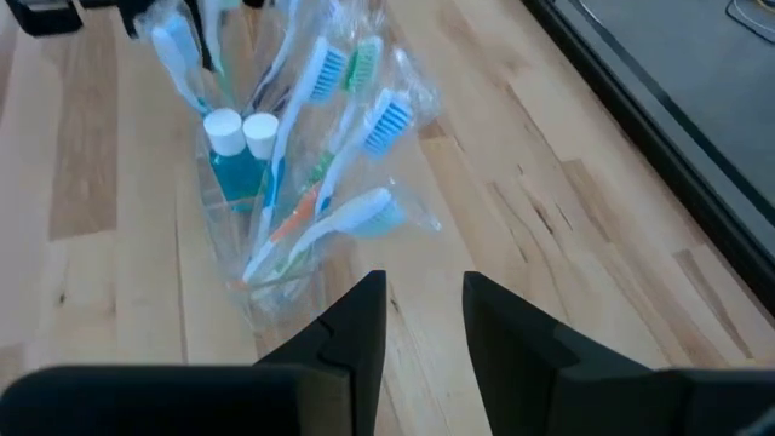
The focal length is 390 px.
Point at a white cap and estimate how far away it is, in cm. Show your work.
Position in the image: (259, 126)
Edge pixels: (253, 155), (263, 113)
Span in pixels = √((263 − 253)² + (155 − 113)²) = 43 px
Physical span ≈ 2.7 cm
Distance from the camera = focal length × physical span / span in pixels = 390 × 2.7 / 43 = 24.5 cm
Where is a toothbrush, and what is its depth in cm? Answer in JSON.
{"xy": [389, 119], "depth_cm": 15.4}
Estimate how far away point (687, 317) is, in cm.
31.5
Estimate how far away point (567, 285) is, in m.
0.32
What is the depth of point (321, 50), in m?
0.17
